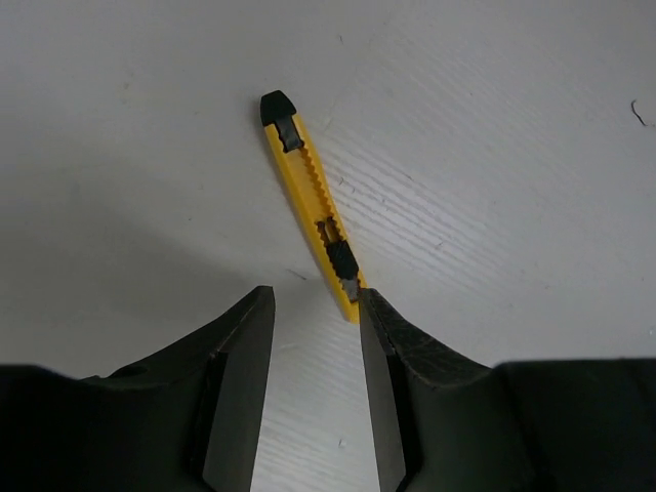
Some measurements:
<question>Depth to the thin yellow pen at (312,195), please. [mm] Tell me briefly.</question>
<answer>The thin yellow pen at (312,195) has a depth from the camera of 162 mm.</answer>
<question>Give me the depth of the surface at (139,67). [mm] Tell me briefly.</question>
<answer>The range from the camera to the surface at (139,67) is 146 mm.</answer>
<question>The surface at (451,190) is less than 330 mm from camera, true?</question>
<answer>Yes</answer>
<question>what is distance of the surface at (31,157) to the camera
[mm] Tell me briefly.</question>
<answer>The camera sees the surface at (31,157) at a depth of 141 mm.</answer>
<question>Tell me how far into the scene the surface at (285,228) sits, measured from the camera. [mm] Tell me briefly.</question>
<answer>The distance from the camera to the surface at (285,228) is 166 mm.</answer>
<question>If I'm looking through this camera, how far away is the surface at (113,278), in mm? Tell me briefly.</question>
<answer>Along the camera's viewing axis, the surface at (113,278) is 152 mm out.</answer>
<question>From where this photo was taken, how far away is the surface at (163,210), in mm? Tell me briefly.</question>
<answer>The range from the camera to the surface at (163,210) is 154 mm.</answer>
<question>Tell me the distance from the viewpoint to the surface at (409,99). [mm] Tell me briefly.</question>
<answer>In this image, the depth of the surface at (409,99) is roughly 173 mm.</answer>
